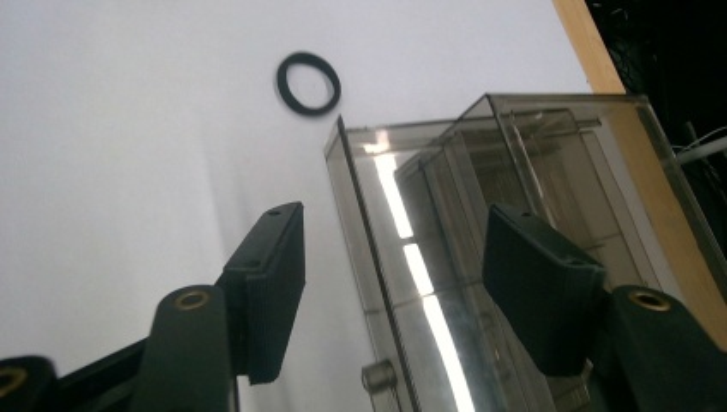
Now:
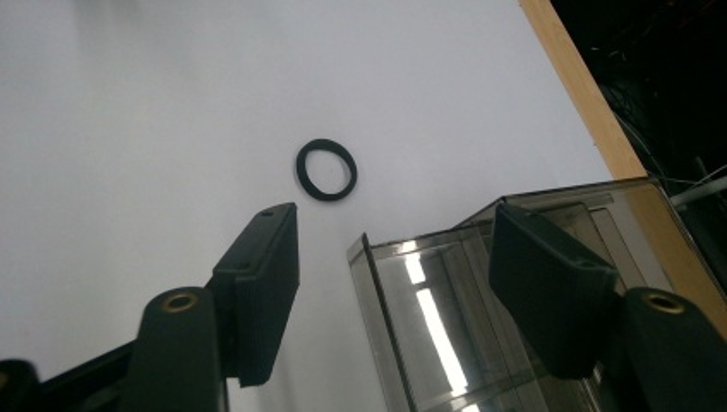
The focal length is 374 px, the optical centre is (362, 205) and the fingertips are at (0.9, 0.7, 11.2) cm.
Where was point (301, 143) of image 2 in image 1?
[281, 55]
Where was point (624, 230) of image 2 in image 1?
[609, 153]
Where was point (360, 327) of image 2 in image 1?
[339, 237]
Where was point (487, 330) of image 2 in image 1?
[464, 233]
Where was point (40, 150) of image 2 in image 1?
out of view
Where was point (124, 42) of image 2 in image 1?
out of view
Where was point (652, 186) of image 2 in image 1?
[635, 104]
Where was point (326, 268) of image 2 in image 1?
[306, 183]
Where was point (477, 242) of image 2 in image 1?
[460, 154]
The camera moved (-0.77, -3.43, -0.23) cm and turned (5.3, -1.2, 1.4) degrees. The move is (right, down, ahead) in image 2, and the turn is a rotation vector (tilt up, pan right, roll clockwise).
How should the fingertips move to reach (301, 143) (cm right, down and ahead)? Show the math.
Same point in image 1: (281, 55)
Lens distortion: small
Without the rotation = (281, 55) rotated by (-5.3, 1.2, -1.4) degrees = (288, 96)
Shift in y = 96 − 143 = -47 px
Pixels from centre = 96 − 205 = -109 px
Depth = (focal length × move down − pixels from centre × move ahead) / shift = (374 × (-3.43) − (-109) × (-0.23)) / (-47) = (-1282.82 − 25.07) / (-47) = -1307.89 / (-47) = 27.8 cm
Right of the camera = (x − centre x) × depth / focal length = (301 − 362) × 27.8 / 374 = -4.5 cm
Down from the camera = (y − centre y) × depth / focal length = (143 − 205) × 27.8 / 374 = -4.6 cm
From the fingertips = (right, down, depth) − fingertips = (-4.5, -4.6, 27.8) − (0.9, 0.7, 11.2) = (-5.4, -5.3, 16.6) cm
Between the fingers? no
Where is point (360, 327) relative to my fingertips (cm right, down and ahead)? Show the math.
Same point in image 1: (339, 237)
Lens distortion: small
Without the rotation = (339, 237) rotated by (-5.3, 1.2, -1.4) degrees = (348, 273)
Shift in y = 273 − 327 = -54 px
Pixels from centre = 273 − 205 = 68 px
Depth = (focal length × move down − pixels from centre × move ahead) / shift = (374 × (-3.43) − 68 × (-0.23)) / (-54) = (-1282.82 − (-15.64)) / (-54) = -1267.18 / (-54) = 23.5 cm
Right of the camera = (x − centre x) × depth / focal length = (360 − 362) × 23.5 / 374 = -0.1 cm
Down from the camera = (y − centre y) × depth / focal length = (327 − 205) × 23.5 / 374 = 7.7 cm
From the fingertips = (right, down, depth) − fingertips = (-0.1, 7.7, 23.5) − (0.9, 0.7, 11.2) = (-1.0, 7.0, 12.3) cm
Between the fingers? no
